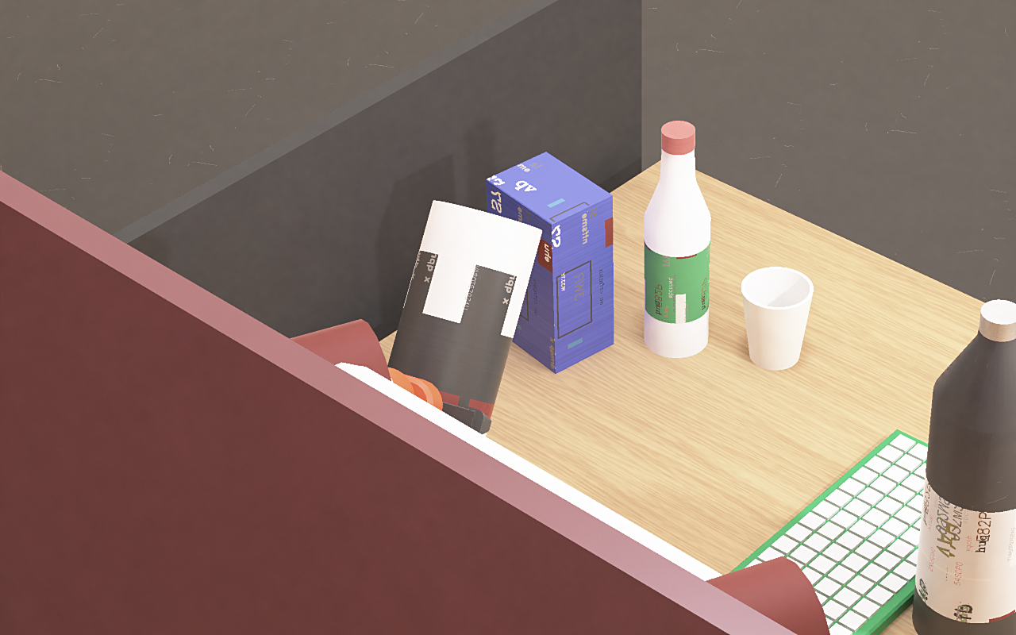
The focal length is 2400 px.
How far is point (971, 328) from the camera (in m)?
2.247
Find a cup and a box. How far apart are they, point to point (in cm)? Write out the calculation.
Cup: pixel (775, 315), depth ~ 215.7 cm
Box: pixel (563, 261), depth ~ 214.3 cm
Offset in the image plane ~ 19.8 cm
Depth offset = 215.7 - 214.3 = 1.4 cm
Straight-line distance = sqrt(offset in the image plane**2 + depth offset**2) = sqrt(19.8**2 + 1.4**2) = 19.8 cm
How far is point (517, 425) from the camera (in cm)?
215.4
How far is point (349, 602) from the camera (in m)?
1.322
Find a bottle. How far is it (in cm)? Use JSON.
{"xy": [971, 489], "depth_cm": 179.8}
